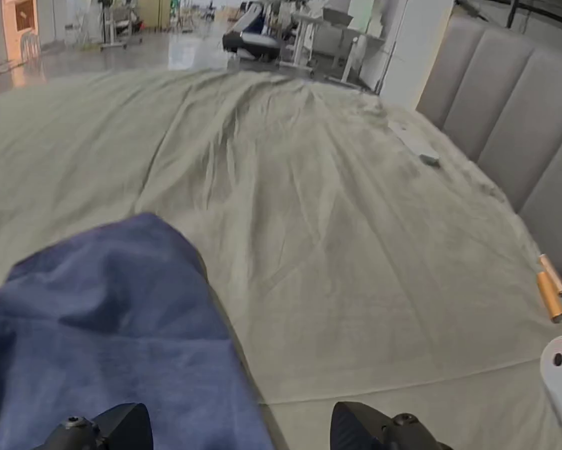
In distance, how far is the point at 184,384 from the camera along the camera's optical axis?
12.9 centimetres

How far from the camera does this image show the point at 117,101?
421mm

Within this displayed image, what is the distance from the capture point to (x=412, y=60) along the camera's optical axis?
2175 mm

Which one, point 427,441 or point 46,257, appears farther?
point 46,257

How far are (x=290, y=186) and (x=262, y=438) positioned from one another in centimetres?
23.3

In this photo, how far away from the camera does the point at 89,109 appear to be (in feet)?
1.27

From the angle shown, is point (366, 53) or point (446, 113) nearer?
point (446, 113)

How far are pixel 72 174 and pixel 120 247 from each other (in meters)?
0.15

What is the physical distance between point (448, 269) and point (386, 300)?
10.2 centimetres

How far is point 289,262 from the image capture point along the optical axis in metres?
0.21

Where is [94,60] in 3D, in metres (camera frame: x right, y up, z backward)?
(-2.472, 2.512, -3.083)

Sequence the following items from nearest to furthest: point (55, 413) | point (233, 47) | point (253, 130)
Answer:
point (55, 413) → point (253, 130) → point (233, 47)

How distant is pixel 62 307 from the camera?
0.457 feet

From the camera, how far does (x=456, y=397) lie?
0.16 meters

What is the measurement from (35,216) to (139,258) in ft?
0.44

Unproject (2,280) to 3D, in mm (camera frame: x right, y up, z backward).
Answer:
(-210, -30, -142)

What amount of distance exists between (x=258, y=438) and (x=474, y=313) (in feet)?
0.74

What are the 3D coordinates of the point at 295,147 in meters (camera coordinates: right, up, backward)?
(0.021, 0.101, -0.369)

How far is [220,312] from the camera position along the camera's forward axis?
171 mm

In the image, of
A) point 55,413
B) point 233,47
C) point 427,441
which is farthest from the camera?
point 233,47

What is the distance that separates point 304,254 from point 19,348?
22.0 centimetres

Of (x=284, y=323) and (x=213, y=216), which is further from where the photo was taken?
(x=213, y=216)

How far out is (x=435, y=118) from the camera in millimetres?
680
